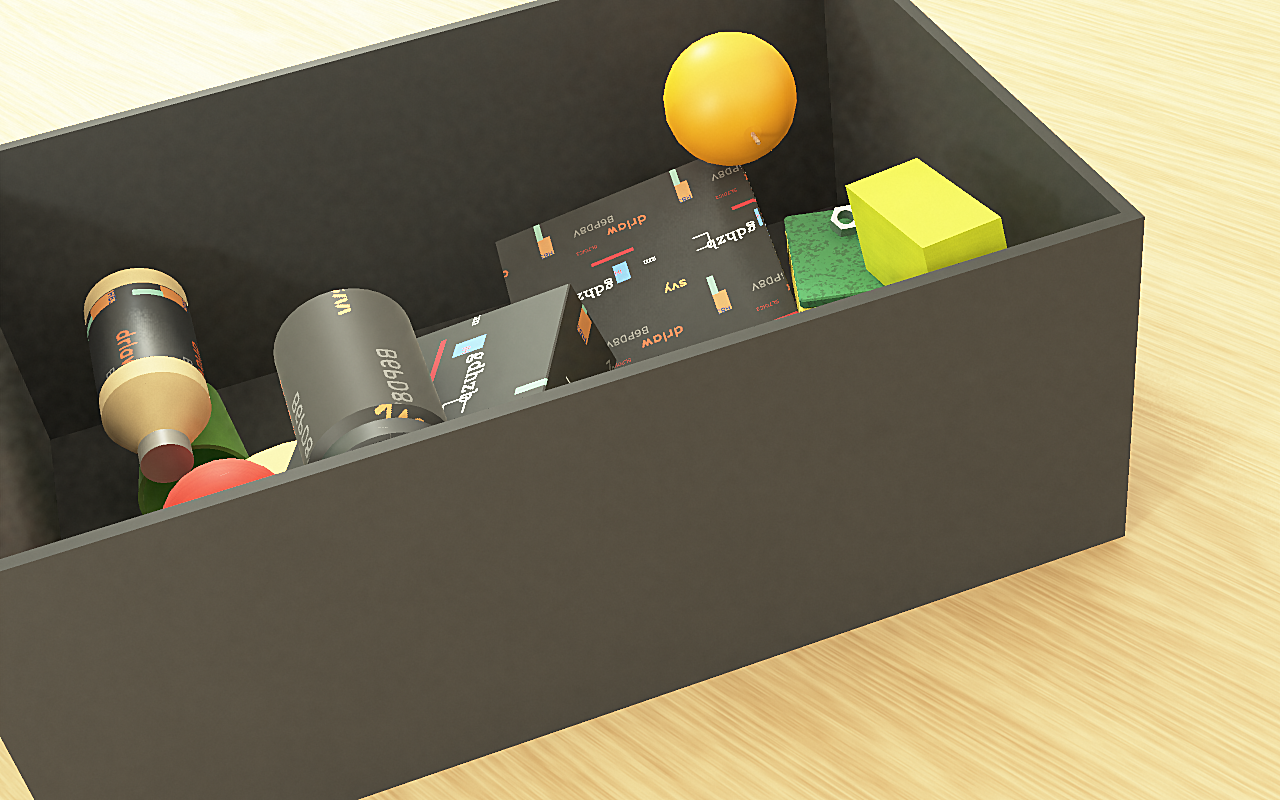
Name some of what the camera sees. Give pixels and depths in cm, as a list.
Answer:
- nut [841,227]: 105.5 cm

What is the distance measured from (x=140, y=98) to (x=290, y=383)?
777 millimetres

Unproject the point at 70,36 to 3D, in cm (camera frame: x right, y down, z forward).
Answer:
(-54.7, -34.9, 170.9)

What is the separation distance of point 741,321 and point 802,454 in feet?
0.563

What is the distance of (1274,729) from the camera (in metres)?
0.902

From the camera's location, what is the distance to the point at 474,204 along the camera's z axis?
3.985ft

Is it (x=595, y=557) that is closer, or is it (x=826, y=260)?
(x=595, y=557)

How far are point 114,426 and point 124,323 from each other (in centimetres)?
6.7

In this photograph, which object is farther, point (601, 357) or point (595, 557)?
point (601, 357)

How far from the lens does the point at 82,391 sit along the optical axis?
1201mm

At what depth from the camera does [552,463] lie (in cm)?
85.1

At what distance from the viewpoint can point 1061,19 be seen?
149.1 cm

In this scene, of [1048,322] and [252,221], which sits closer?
[1048,322]

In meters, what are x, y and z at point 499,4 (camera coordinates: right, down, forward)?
(-0.130, -0.366, 1.646)

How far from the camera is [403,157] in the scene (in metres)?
1.176

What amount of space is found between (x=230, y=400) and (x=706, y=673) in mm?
431

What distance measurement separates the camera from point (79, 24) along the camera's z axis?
1727 mm

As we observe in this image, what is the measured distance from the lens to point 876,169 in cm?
121.1
